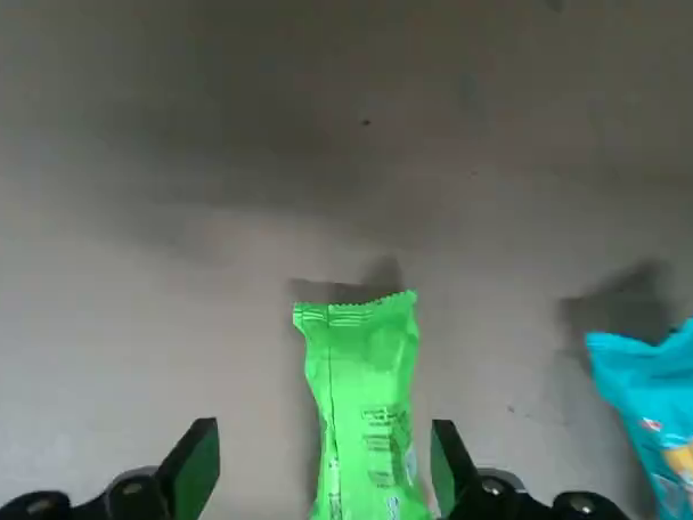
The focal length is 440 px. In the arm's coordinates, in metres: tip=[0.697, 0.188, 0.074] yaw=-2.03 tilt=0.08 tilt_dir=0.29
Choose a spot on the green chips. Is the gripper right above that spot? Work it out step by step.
Green chips: at (363, 421)
Going straight down, the gripper lands at: (334, 404)
Offset right in the picture ≈ 0.011 m
Offset up in the picture ≈ -0.007 m
Picture right, in the arm's axes = (cos(yaw), sin(yaw)) = (cos(-2.03), sin(-2.03)) = (-0.443, -0.896)
Picture up, in the arm's axes = (-sin(yaw), cos(yaw)) = (0.896, -0.443)
Move = offset right × picture right + offset up × picture up = 0.011 × (-0.443, -0.896) + (-0.007) × (0.896, -0.443) = (-0.011, -0.007) m
Goal = tip + move = (0.697, 0.188) + (-0.011, -0.007) = (0.686, 0.181) m
Length of the move = √((-0.011)² + (-0.007)²) = 0.013 m
Lined up (within 0.02 m)? 0.013 < 0.02, so yes
